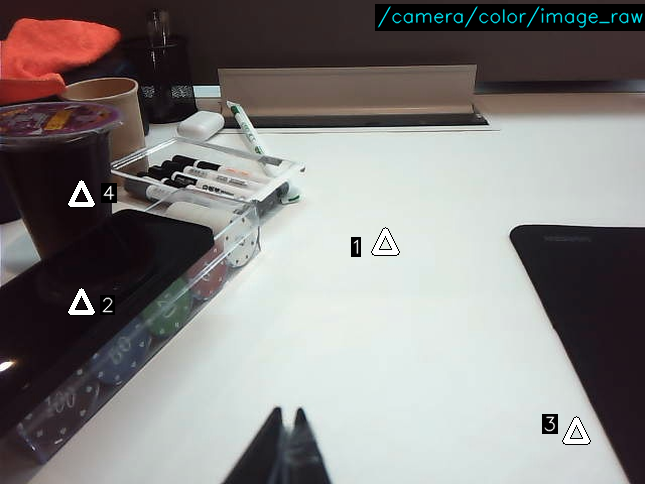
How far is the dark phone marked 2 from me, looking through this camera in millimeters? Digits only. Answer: 241
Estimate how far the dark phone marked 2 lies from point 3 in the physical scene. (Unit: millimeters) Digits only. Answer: 264
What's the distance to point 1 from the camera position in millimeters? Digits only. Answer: 378
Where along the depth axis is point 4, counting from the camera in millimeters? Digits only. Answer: 298
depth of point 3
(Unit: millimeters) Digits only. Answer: 234
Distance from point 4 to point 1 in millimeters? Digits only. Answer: 224
